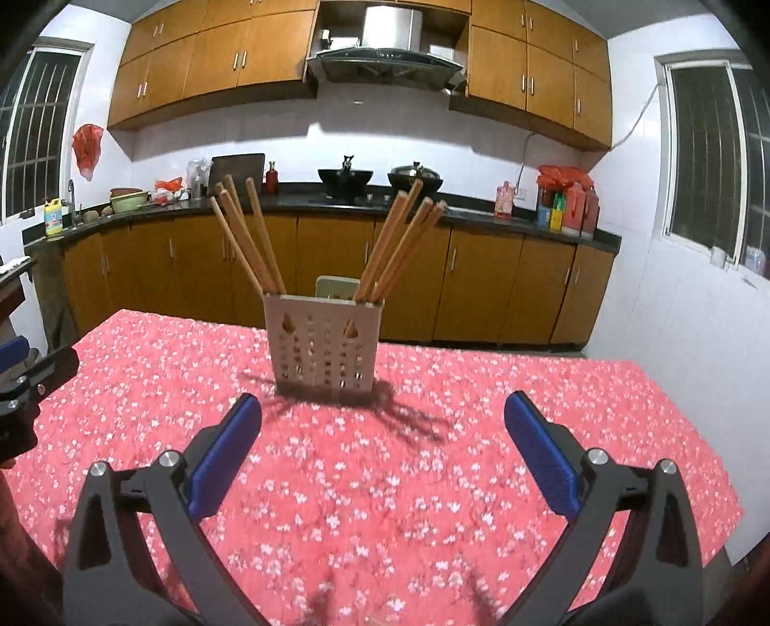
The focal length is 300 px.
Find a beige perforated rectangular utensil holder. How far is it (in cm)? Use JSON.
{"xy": [311, 350], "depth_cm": 33.6}
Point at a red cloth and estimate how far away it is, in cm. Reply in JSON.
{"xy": [407, 512], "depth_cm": 23.1}
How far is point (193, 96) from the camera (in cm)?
114.2
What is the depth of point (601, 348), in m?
1.588
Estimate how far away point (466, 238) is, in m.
1.422
